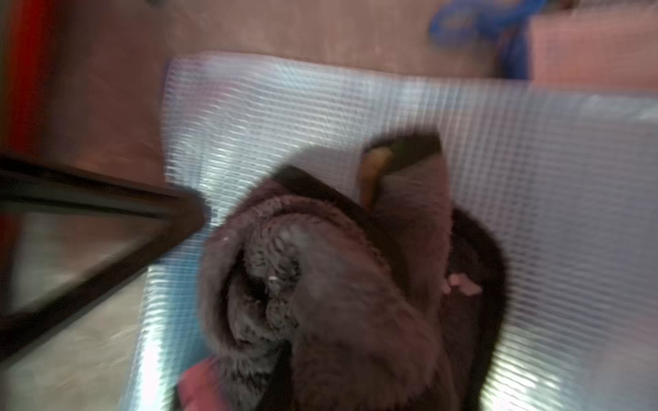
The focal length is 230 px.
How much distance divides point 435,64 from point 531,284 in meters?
0.095

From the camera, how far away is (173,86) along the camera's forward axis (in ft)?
0.404

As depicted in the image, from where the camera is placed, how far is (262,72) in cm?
11.5

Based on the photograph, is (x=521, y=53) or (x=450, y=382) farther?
(x=521, y=53)

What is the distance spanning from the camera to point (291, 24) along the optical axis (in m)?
0.115

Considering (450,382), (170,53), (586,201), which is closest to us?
(450,382)

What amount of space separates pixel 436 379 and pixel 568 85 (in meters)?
0.116

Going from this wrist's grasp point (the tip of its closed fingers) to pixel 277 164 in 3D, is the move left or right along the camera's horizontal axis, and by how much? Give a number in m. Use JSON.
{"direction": "left", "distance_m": 0.023}

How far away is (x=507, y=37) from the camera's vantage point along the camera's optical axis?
0.323ft

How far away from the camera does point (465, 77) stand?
0.100 metres

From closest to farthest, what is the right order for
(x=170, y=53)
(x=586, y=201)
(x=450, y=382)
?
(x=450, y=382)
(x=586, y=201)
(x=170, y=53)

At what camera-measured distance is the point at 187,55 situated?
4.84 inches

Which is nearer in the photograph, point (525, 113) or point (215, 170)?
point (525, 113)

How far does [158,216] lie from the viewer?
0.353 feet

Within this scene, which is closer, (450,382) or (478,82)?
(450,382)

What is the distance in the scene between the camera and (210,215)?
0.379 feet

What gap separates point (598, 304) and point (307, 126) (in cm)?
13.7

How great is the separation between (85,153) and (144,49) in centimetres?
6.5

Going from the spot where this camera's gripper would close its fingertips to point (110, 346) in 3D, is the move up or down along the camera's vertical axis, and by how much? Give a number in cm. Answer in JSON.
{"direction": "down", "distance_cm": 2.2}

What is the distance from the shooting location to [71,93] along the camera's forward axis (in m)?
0.134

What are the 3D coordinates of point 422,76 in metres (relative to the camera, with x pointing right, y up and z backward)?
(0.044, 0.053, -0.104)

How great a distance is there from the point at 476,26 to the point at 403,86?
0.129ft

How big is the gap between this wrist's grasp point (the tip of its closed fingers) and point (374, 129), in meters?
0.085

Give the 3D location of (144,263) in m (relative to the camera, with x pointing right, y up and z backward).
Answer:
(-0.077, -0.024, -0.098)

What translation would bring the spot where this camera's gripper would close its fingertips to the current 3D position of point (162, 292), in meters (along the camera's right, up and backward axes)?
(-0.086, 0.007, -0.025)

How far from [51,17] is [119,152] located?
92mm

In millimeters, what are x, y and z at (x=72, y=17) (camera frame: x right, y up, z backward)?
(-149, 102, -135)
